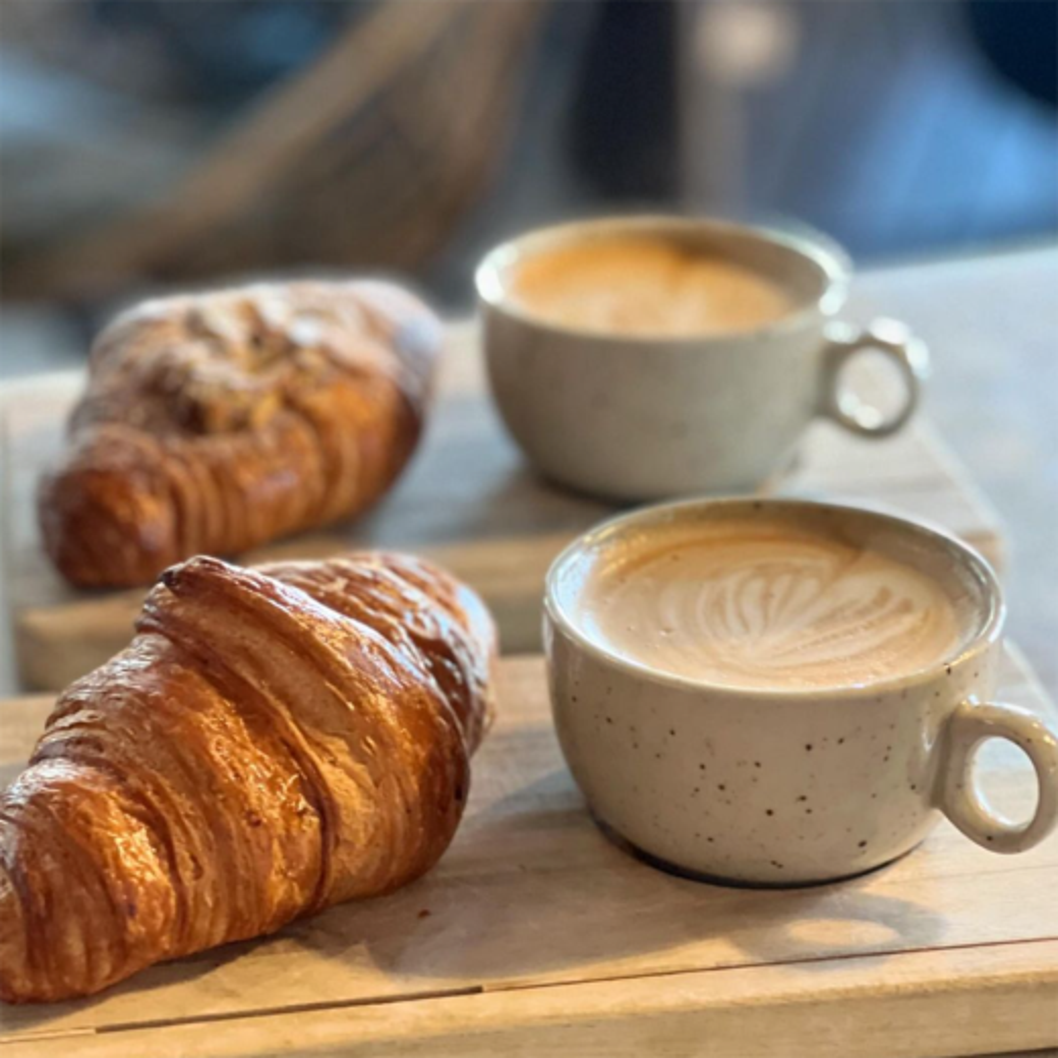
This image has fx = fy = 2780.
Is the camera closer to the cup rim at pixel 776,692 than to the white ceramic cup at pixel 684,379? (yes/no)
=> yes
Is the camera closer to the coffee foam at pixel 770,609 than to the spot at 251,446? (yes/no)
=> yes
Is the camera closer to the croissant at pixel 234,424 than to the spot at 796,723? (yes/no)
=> no
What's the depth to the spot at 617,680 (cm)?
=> Somewhere near 58 centimeters.
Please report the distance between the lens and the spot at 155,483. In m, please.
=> Its depth is about 0.73 meters.
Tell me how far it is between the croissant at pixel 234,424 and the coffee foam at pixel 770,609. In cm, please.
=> About 20 centimeters apart.
